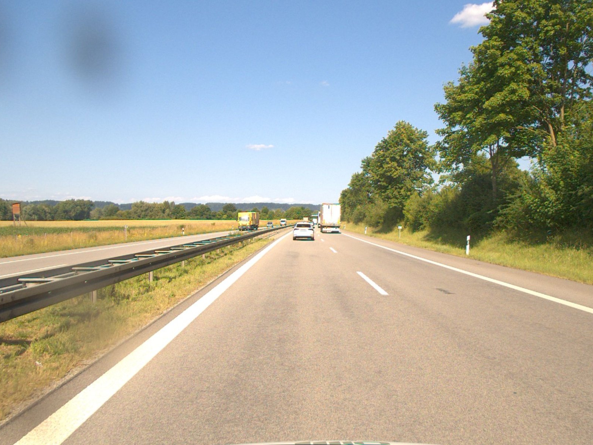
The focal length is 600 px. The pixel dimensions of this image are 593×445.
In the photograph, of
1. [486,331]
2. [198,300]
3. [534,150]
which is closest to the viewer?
[486,331]

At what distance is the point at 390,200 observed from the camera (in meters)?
72.7

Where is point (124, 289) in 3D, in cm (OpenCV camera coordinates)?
(-340, 127, 1196)

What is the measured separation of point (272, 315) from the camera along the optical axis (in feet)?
32.6

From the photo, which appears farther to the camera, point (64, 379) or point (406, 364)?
point (406, 364)

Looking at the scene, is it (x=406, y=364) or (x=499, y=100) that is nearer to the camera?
(x=406, y=364)

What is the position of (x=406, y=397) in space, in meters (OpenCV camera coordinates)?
(0.97, 1.47, 5.25)

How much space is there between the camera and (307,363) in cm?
647

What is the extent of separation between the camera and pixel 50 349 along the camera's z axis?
22.0ft

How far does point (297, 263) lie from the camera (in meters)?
22.0

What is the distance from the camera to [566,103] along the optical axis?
102 ft

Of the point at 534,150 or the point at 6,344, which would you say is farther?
the point at 534,150

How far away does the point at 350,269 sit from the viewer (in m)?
19.3

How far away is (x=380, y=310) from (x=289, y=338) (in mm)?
2995

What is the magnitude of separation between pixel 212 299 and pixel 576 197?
2101 centimetres

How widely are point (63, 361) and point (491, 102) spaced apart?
2639 cm

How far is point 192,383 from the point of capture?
18.6 feet

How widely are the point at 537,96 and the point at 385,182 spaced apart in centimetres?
4095

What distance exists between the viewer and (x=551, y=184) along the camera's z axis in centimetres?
2707

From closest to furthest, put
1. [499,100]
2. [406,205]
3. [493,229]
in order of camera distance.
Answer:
[499,100] < [493,229] < [406,205]

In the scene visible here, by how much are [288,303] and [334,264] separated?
10.5m

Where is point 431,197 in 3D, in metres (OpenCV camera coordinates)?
(13.16, -2.33, 57.76)

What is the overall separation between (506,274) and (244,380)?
1464 cm
